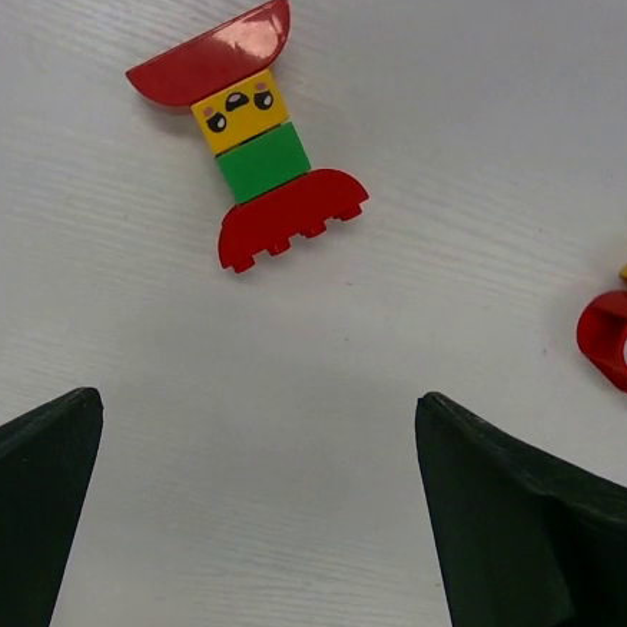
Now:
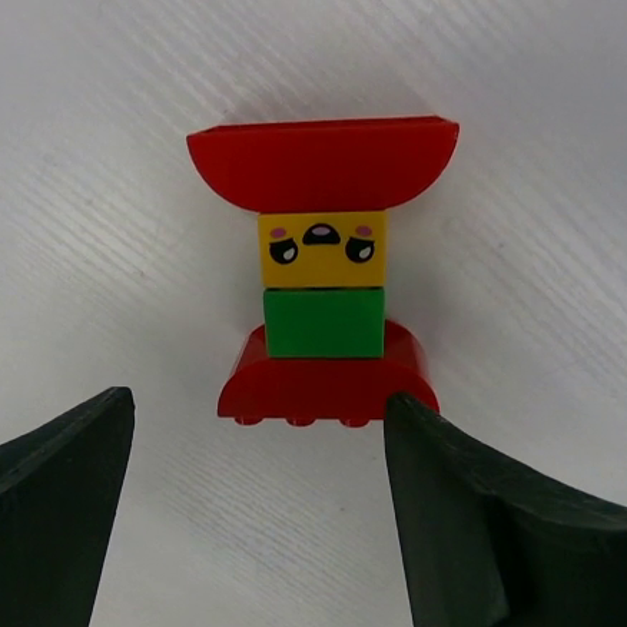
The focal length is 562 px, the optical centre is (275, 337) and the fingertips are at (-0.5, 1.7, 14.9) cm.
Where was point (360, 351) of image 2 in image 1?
[296, 171]
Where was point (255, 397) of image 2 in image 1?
[241, 239]
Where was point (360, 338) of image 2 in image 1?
[292, 162]
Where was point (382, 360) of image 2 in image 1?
[313, 170]
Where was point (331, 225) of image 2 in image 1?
[239, 91]
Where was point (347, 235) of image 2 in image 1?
[252, 93]
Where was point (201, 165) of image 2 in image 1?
[140, 88]
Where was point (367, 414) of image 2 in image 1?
[322, 218]
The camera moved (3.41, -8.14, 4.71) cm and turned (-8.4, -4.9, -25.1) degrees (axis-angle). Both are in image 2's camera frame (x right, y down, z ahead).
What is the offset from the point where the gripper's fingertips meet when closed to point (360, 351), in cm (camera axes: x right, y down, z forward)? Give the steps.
In image 1: (296, 171)
Lens distortion: small
With the camera's turn undone = (296, 171) rotated by (8.4, 4.9, 25.1) degrees = (437, 114)
Disparity in y = 114 - 351 = -237 px
Pixels from centre = 114 - 337 = -223 px
Depth = (focal length * move down - pixels from centre * move ahead) / disparity = (562 * (-8.14) - (-223) * 4.71) / (-237) = (-4574.68 - (-1050.33)) / (-237) = -3524.35 / (-237) = 14.9 cm
Right of the camera = (x - centre x) * depth / focal length = (360 - 275) * 14.9 / 562 = 2.3 cm
Down from the camera = (y - centre y) * depth / focal length = (351 - 337) * 14.9 / 562 = 0.4 cm
From the fingertips = (right, down, depth) - fingertips = (2.3, 0.4, 14.9) - (-0.5, 1.7, 14.9) = (2.8, -1.3, 0.0) cm
Between the fingers? maybe
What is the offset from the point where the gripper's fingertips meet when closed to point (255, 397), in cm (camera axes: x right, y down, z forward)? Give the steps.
In image 1: (241, 239)
Lens distortion: small
With the camera's turn undone = (241, 239) rotated by (8.4, 4.9, 25.1) degrees = (352, 159)
Disparity in y = 159 - 397 = -238 px
Pixels from centre = 159 - 337 = -178 px
Depth = (focal length * move down - pixels from centre * move ahead) / disparity = (562 * (-8.14) - (-178) * 4.71) / (-238) = (-4574.68 - (-838.38)) / (-238) = -3736.3 / (-238) = 15.7 cm
Right of the camera = (x - centre x) * depth / focal length = (255 - 275) * 15.7 / 562 = -0.6 cm
Down from the camera = (y - centre y) * depth / focal length = (397 - 337) * 15.7 / 562 = 1.7 cm
From the fingertips = (right, down, depth) - fingertips = (-0.6, 1.7, 15.7) - (-0.5, 1.7, 14.9) = (-0.1, 0.0, 0.8) cm
Between the fingers? maybe
